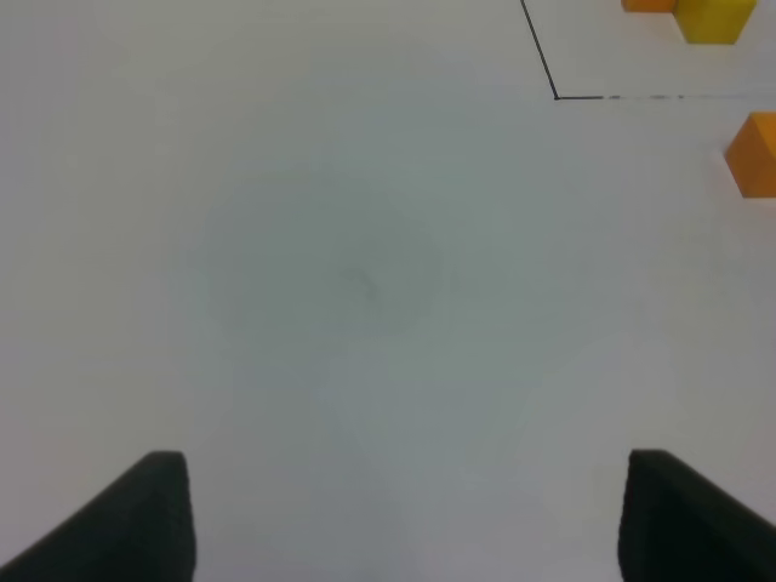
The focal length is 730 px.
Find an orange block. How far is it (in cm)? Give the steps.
Pixel: (749, 157)
Edge pixels: (750, 115), (750, 197)
Size in the image = 197 - 115 = 82 px
Actual size ≈ 5.1 cm
Depth = focal length * actual size / size in the image = 730 * 5.1 / 82 = 45.4 cm
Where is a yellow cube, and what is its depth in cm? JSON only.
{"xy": [707, 21], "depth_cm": 54.6}
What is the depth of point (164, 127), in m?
0.47
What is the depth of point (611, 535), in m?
0.34
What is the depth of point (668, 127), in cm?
50.5
